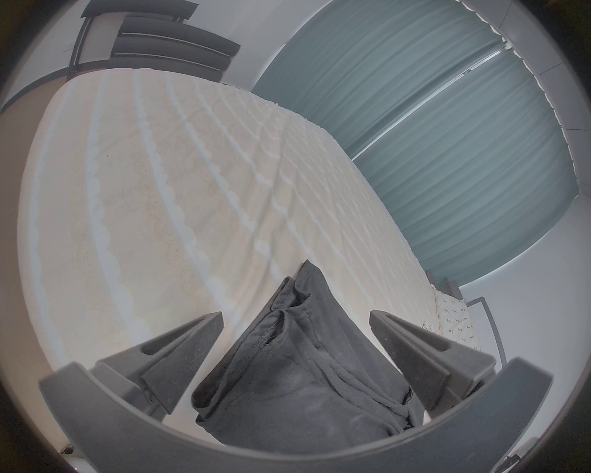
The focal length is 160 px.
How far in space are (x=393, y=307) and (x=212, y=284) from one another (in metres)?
0.453

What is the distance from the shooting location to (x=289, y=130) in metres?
0.500

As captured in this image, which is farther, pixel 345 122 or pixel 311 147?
pixel 345 122

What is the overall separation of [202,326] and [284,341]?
0.304ft

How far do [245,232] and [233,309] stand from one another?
91 mm

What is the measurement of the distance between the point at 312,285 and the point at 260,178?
189 mm

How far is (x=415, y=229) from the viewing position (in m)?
1.325

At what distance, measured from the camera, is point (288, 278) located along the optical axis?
0.636ft

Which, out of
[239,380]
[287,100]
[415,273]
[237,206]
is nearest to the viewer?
[239,380]

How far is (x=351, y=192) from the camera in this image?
59.9cm

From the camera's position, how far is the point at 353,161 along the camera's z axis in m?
1.396

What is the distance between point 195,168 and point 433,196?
5.585 feet

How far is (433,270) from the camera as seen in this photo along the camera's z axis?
139.2 cm

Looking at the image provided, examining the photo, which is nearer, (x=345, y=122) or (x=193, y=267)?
(x=193, y=267)

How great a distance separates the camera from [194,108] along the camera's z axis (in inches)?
9.22

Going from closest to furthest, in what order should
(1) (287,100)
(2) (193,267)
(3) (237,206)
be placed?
(2) (193,267)
(3) (237,206)
(1) (287,100)

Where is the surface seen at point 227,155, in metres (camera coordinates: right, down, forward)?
(-0.110, -0.131, 0.232)

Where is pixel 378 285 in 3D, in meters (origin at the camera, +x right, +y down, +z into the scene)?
(0.214, 0.125, 0.372)

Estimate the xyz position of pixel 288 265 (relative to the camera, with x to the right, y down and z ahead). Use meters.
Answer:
(-0.008, 0.038, 0.207)

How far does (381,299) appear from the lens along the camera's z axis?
1.153ft

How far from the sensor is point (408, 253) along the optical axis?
0.931 metres

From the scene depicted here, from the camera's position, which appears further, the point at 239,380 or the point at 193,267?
the point at 193,267

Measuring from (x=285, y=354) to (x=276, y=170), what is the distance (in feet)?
0.974
